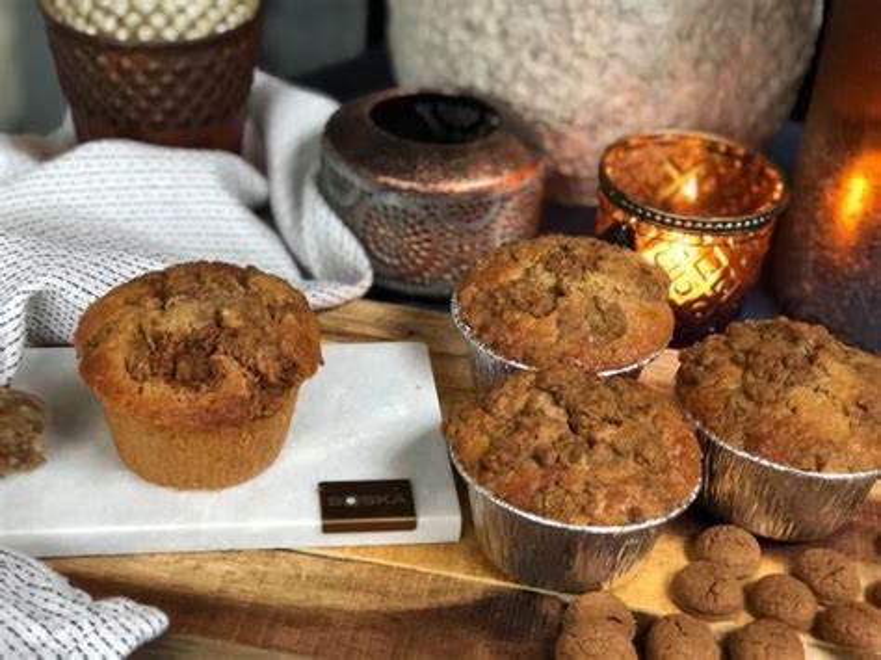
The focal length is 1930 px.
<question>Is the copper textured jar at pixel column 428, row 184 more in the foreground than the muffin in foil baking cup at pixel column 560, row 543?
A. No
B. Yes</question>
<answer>A.</answer>
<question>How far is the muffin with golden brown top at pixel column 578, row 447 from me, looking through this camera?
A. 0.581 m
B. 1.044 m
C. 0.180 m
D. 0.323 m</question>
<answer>A.</answer>
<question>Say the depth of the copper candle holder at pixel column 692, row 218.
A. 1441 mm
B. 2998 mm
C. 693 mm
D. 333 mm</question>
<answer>C.</answer>
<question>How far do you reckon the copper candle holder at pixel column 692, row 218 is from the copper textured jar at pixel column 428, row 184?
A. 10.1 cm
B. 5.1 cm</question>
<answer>A.</answer>
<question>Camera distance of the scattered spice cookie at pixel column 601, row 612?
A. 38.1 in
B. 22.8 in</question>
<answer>B.</answer>
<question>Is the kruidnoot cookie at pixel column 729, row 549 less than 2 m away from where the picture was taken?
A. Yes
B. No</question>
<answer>A.</answer>
